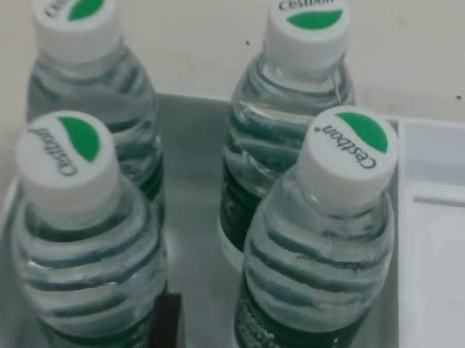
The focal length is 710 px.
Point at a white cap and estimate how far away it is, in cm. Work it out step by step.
Position in the image: (347, 153)
Edge pixels: (331, 211), (363, 110)
Size in pixels = sqrt((363 - 331)**2 + (211 - 110)**2) = 106 px
Physical size ~ 3.6 cm
Distance = focal length * physical size / size in pixels = 710 * 3.6 / 106 = 24.1 cm
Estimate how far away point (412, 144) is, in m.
0.392
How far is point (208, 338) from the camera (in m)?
0.394
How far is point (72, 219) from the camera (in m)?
0.238
